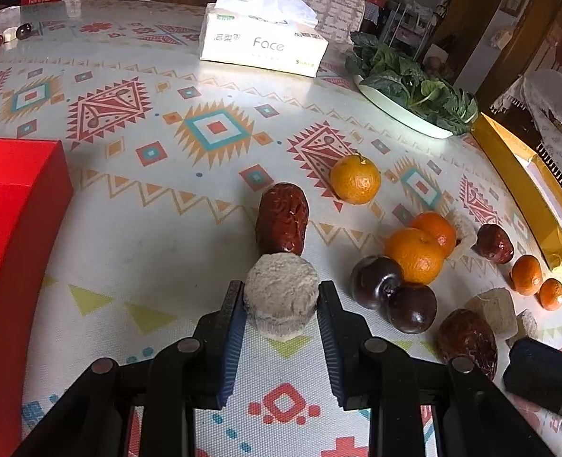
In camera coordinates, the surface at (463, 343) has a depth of 13 centimetres.
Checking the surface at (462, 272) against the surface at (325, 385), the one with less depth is the surface at (325, 385).
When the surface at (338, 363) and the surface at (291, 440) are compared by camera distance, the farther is the surface at (291, 440).
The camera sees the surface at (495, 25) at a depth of 174 centimetres.
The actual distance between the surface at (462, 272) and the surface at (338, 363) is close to 17 centimetres.
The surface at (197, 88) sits 24 centimetres from the camera.
